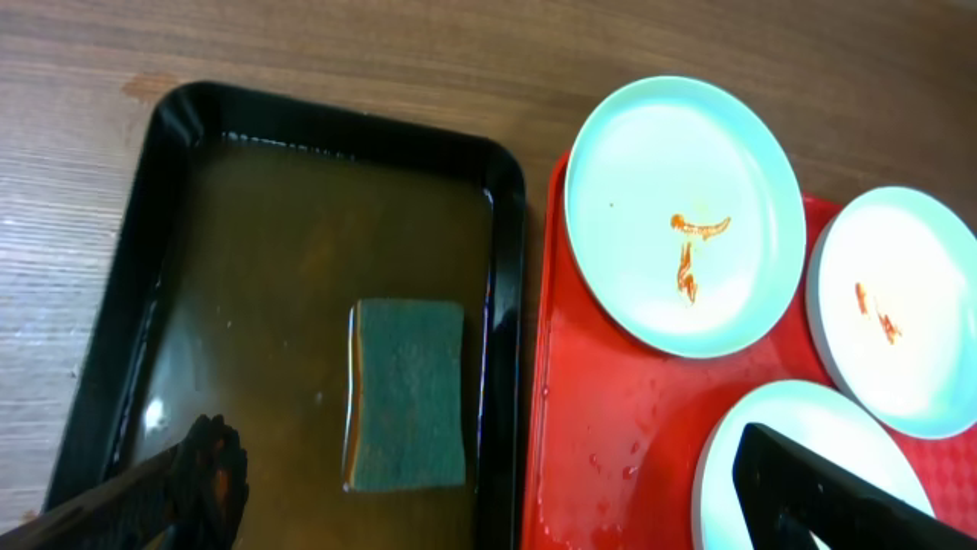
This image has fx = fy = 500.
Measure the gap from the fingertips to the green sponge at (x=405, y=451). Report lengths in cm. 15.2 centimetres
How much further along its pointing direction must the tool tip go to reach the level of the tray at (x=313, y=207), in cm? 19.4 centimetres
Which way should I jog the tool to line it up with the tray at (x=313, y=207), left or right? left
The plate at (x=677, y=155) — how far ahead of the fingertips along the approach axis, in cm? 27.1 centimetres
Lateral offset, tool tip to the plate at (x=677, y=155), in cm? right: 12.8 centimetres
